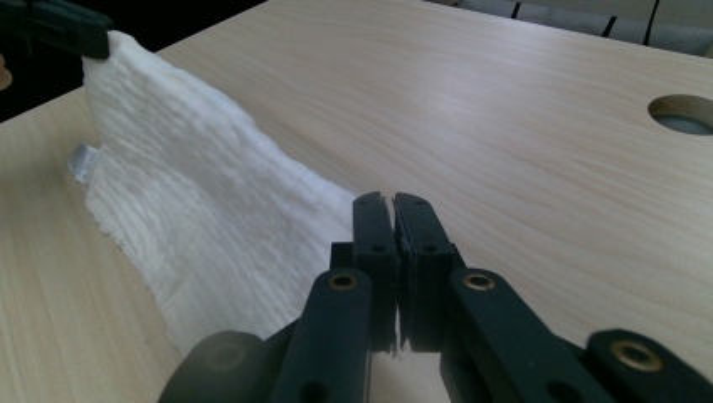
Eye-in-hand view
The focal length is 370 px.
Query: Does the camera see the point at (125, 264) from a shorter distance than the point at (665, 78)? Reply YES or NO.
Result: YES
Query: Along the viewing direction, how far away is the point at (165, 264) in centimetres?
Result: 23cm from the camera.
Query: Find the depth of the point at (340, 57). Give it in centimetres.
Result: About 40cm.
